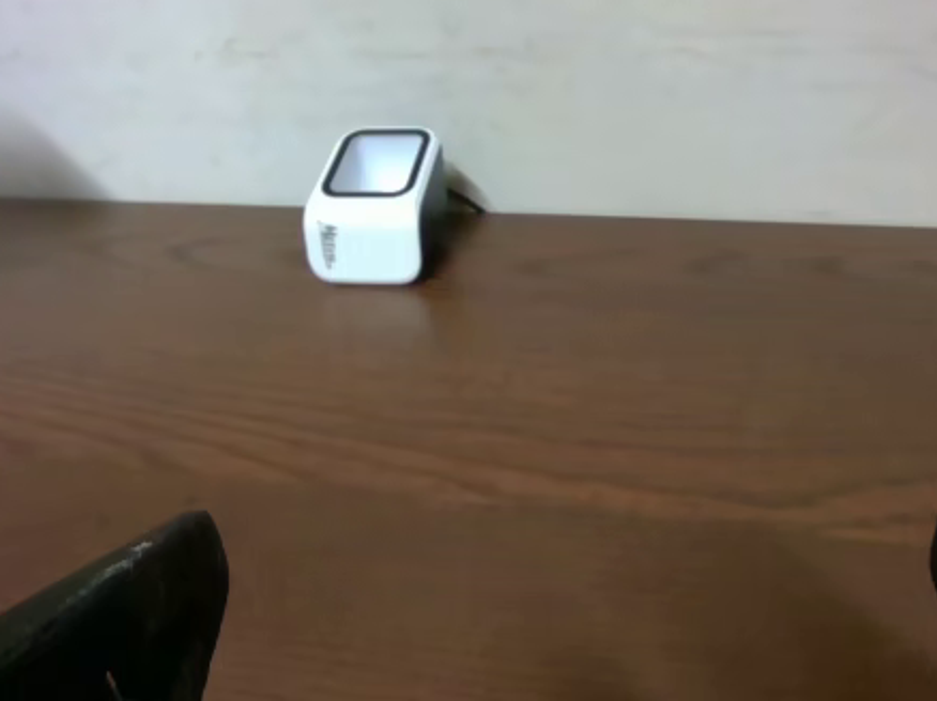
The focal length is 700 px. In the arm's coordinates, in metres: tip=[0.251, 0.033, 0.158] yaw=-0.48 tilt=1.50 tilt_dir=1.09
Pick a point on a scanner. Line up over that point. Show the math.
Scanner: pixel (377, 208)
Where the gripper would land: below the image
Gap right in the image ≈ -0.139 m
Gap up in the image ≈ 0.399 m
Image right, in the arm's axes = (cos(yaw), sin(yaw)) = (cos(-0.48), sin(-0.48)) = (0.887, -0.462)
Image up, in the arm's axes = (-sin(yaw), cos(yaw)) = (0.462, 0.887)
Move = gap right × image right + gap up × image up = -0.139 × (0.887, -0.462) + 0.399 × (0.462, 0.887) = (0.061, 0.418) m
Goal = tip + move = (0.251, 0.033) + (0.061, 0.418) = (0.312, 0.451) m
Distance to move = √(0.061² + 0.418²) = 0.422 m
Lined up before moving (within 0.02 m)? 0.422 ≥ 0.02, so no
